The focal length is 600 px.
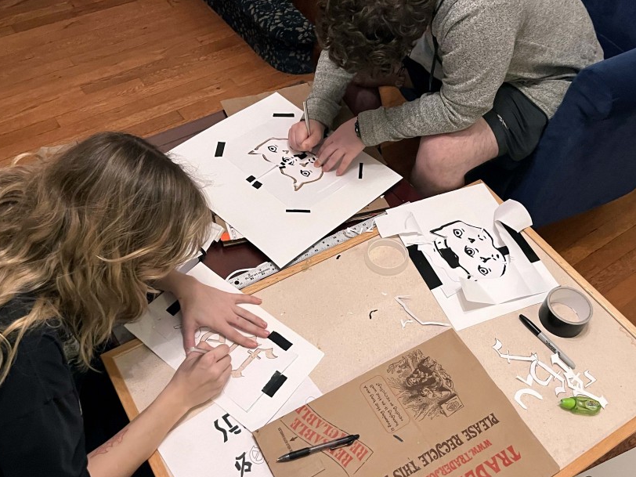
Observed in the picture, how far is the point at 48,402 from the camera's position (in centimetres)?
76

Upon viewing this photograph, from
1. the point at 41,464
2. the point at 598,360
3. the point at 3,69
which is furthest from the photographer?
the point at 3,69

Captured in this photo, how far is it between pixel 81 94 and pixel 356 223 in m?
1.36

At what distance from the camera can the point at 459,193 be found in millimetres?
1284

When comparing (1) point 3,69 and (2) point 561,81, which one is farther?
(1) point 3,69

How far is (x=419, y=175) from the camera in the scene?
1521mm

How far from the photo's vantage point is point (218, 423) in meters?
0.93

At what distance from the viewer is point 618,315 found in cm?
108

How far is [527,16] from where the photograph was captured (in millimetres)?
1292

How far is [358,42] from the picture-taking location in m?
1.15

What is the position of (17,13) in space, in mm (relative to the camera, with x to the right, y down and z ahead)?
(-1212, -908, 2474)

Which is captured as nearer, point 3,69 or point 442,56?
point 442,56

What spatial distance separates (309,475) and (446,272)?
47cm

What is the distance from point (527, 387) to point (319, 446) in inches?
14.2

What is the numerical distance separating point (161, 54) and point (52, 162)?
1620 mm

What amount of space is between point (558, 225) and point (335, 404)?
1244mm

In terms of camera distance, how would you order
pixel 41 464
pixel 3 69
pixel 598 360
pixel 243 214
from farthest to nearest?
pixel 3 69 → pixel 243 214 → pixel 598 360 → pixel 41 464

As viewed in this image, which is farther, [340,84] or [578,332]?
[340,84]

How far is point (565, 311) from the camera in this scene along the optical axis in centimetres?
107

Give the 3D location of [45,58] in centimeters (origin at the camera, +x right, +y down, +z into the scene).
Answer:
(-102, -68, 230)

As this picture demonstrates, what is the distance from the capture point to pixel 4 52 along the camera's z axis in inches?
91.0

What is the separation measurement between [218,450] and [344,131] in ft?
2.58

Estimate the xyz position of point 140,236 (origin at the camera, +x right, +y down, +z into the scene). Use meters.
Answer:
(-0.25, 0.00, 0.84)
